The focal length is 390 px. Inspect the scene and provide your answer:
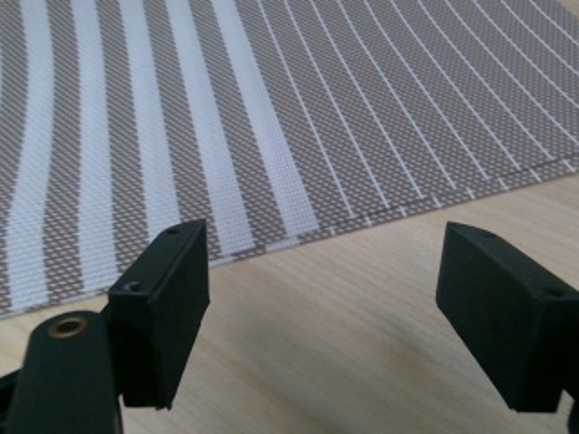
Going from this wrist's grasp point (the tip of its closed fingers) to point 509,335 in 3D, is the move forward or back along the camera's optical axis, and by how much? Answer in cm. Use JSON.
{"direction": "back", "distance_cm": 4.2}

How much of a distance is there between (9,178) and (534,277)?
17.6cm

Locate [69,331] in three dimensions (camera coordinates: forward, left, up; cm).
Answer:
(6.2, 3.5, -1.8)

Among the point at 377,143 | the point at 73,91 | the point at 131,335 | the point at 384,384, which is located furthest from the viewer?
the point at 73,91

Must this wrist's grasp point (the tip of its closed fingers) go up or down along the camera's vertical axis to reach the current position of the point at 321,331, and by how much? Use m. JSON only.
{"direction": "down", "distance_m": 0.028}

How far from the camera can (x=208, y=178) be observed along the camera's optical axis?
0.15 meters

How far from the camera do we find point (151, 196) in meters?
0.15

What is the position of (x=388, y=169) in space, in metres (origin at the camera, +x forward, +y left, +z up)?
(0.149, -0.037, 0.018)

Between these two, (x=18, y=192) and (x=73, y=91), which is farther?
(x=73, y=91)

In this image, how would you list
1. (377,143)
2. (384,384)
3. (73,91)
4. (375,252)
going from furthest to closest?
(73,91) → (377,143) → (375,252) → (384,384)

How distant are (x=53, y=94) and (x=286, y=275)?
137 millimetres

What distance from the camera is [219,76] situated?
0.18 m

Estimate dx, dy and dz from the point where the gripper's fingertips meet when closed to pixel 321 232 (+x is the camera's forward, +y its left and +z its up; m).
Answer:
(0.024, -0.003, 0.001)

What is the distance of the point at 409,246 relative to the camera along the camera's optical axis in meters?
0.13

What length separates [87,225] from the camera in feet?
0.46

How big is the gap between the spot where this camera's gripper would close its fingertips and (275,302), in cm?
2.7

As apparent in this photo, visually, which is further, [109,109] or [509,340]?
[109,109]

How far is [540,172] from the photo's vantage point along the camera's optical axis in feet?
0.47

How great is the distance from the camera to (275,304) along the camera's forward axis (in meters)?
0.12

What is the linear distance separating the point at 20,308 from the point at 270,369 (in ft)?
0.28

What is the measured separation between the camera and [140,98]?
0.17m

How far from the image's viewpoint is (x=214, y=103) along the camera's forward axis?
0.17m

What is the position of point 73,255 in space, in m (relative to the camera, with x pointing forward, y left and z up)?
(0.135, 0.075, -0.014)

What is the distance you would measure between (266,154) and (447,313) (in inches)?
3.50

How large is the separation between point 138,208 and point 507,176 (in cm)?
13.6

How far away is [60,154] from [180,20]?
0.306 feet

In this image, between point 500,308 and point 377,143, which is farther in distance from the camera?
point 377,143
